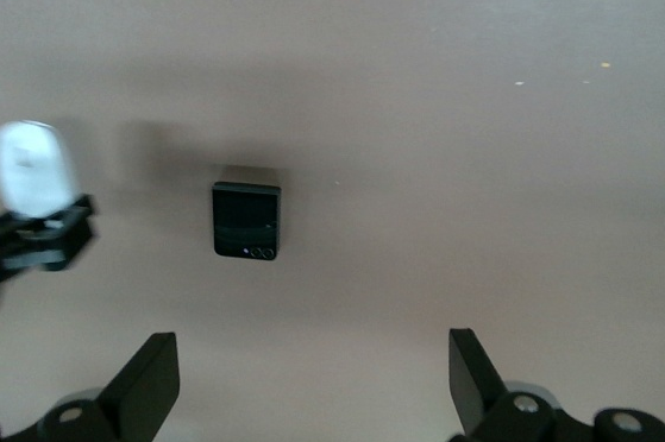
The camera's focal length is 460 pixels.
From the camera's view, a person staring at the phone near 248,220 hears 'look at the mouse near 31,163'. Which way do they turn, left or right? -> Left
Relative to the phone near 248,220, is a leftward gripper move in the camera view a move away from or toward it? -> Toward
